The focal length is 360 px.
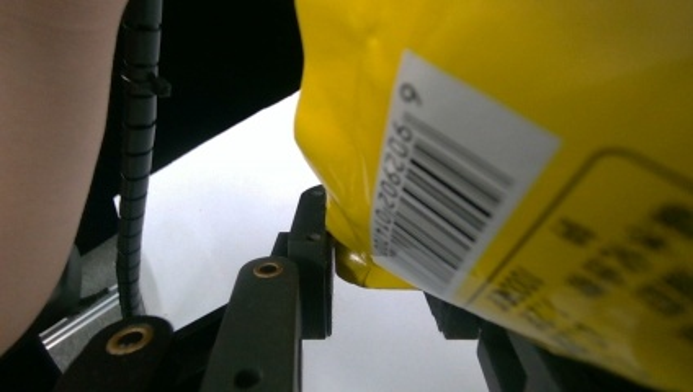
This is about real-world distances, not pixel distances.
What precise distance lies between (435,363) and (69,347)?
1.257m

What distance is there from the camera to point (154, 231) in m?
0.316

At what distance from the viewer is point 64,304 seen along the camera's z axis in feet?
0.727

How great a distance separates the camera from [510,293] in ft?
0.170

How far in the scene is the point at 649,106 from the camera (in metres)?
0.033

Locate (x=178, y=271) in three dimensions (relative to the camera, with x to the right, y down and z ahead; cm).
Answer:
(-13.2, 6.0, 28.0)

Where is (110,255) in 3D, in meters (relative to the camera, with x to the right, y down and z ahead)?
(-0.788, 0.197, 1.183)

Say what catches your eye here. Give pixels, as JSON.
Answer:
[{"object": "snack bag", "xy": [507, 164]}]

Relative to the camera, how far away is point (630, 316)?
0.049 metres

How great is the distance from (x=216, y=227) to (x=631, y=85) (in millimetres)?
301

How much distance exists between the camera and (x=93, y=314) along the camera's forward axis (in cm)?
109.0

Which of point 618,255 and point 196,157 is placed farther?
point 196,157

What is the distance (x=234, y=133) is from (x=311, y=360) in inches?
10.14

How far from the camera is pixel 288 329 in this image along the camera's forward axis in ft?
0.198

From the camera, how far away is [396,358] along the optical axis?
198mm

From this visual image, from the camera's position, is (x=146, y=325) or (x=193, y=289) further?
(x=193, y=289)

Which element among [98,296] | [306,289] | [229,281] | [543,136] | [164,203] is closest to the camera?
[543,136]

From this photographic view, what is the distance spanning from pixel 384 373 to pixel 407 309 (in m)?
0.039
